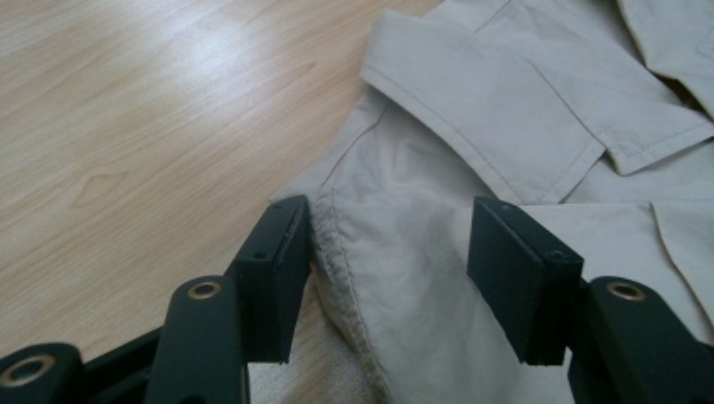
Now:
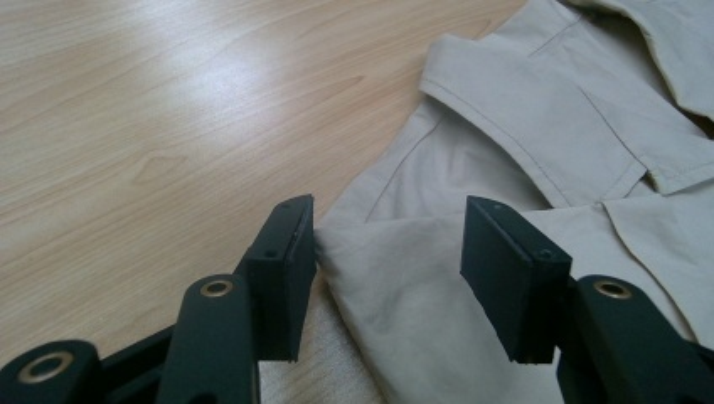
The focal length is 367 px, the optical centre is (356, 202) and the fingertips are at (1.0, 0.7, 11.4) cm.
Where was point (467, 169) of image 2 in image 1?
[410, 163]
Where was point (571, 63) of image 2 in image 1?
[533, 25]
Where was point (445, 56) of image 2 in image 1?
[385, 37]
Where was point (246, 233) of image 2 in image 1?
[190, 251]
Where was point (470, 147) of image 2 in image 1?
[413, 139]
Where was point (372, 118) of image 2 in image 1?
[323, 111]
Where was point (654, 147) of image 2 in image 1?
[615, 122]
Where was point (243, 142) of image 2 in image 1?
[188, 149]
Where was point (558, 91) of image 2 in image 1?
[505, 68]
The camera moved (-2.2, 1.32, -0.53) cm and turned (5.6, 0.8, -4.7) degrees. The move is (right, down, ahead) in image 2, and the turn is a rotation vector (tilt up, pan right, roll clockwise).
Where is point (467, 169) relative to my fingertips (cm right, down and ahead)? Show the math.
Same point in image 1: (410, 163)
Lens distortion: small
With the camera's turn undone = (410, 163) rotated by (-5.6, -0.8, 4.7) degrees = (406, 203)
Shift in x = 406 − 467 = -61 px
Pixels from centre = 406 − 356 = 50 px
Depth = (focal length × move right − pixels from centre × move ahead) / shift = (367 × (-2.2) − 50 × (-0.53)) / (-61) = (-807.4 − (-26.5)) / (-61) = -780.9 / (-61) = 12.8 cm
Right of the camera = (x − centre x) × depth / focal length = (467 − 356) × 12.8 / 367 = 3.9 cm
Down from the camera = (y − centre y) × depth / focal length = (169 − 202) × 12.8 / 367 = -1.2 cm
Offset = (right, down, depth) − fingertips = (3.9, -1.2, 12.8) − (1.0, 0.7, 11.4) = (2.9, -1.9, 1.4) cm
Between the fingers? no
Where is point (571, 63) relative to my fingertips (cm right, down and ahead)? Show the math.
Same point in image 1: (533, 25)
Lens distortion: small
With the camera's turn undone = (533, 25) rotated by (-5.6, -0.8, 4.7) degrees = (532, 82)
Shift in x = 532 − 571 = -39 px
Pixels from centre = 532 − 356 = 176 px
Depth = (focal length × move right − pixels from centre × move ahead) / shift = (367 × (-2.2) − 176 × (-0.53)) / (-39) = (-807.4 − (-93.28)) / (-39) = -714.12 / (-39) = 18.3 cm
Right of the camera = (x − centre x) × depth / focal length = (571 − 356) × 18.3 / 367 = 10.7 cm
Down from the camera = (y − centre y) × depth / focal length = (63 − 202) × 18.3 / 367 = -6.9 cm
Offset = (right, down, depth) − fingertips = (10.7, -6.9, 18.3) − (1.0, 0.7, 11.4) = (9.7, -7.6, 6.9) cm
Between the fingers? no
